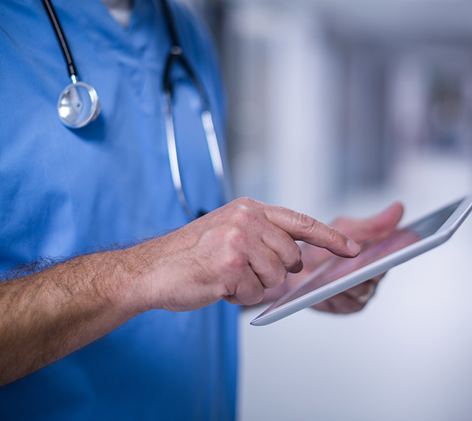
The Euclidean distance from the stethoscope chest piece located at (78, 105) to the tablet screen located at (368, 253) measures 11.2 inches.
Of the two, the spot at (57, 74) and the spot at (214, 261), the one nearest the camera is the spot at (214, 261).
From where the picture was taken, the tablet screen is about 22.2 inches away.
